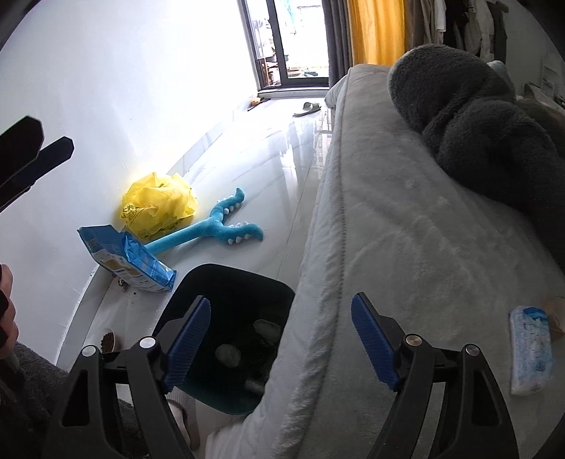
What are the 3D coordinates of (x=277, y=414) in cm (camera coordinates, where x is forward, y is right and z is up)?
(11.4, -0.3, -12.5)

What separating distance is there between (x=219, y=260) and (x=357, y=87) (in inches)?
27.51

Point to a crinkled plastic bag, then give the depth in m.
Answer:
(159, 203), 0.794 m

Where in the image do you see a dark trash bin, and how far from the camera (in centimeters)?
(241, 282), 36.7 centimeters

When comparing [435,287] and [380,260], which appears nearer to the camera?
[435,287]

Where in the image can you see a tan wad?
(560, 313)

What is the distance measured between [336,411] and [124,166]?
1.07 meters

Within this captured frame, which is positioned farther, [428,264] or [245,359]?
[245,359]

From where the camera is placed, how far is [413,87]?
0.23m

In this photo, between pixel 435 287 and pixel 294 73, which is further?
pixel 294 73

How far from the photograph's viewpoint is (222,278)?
0.39 meters

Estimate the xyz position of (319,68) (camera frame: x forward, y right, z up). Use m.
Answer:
(1.766, 0.367, 1.581)

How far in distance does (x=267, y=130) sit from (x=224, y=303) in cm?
121.7

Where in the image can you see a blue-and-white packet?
[529,349]

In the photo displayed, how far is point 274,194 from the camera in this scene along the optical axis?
36.35 inches

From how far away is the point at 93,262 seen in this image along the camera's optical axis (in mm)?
662

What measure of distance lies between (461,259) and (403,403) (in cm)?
15.2

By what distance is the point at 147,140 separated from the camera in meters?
0.88

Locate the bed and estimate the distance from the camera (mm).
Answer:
(409, 245), 160 mm

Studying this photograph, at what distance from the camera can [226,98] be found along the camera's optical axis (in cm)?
145.4

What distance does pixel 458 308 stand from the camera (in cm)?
11.6

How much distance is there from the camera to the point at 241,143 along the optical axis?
4.285ft
